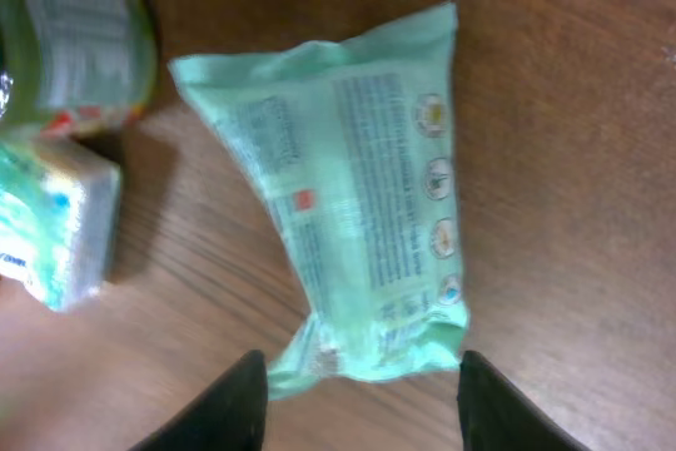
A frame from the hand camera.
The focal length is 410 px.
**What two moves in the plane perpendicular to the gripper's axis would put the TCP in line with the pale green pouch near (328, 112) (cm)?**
0.8 centimeters left / 5.3 centimeters up

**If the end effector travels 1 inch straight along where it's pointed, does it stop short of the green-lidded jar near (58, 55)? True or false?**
true

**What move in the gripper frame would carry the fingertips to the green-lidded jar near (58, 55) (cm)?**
8.6 centimeters left / 6.7 centimeters up / 5.3 centimeters forward

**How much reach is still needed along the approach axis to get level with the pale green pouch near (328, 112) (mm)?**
approx. 44 millimeters

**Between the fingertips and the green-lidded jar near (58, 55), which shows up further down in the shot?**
the fingertips

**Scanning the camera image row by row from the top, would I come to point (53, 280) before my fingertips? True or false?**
true

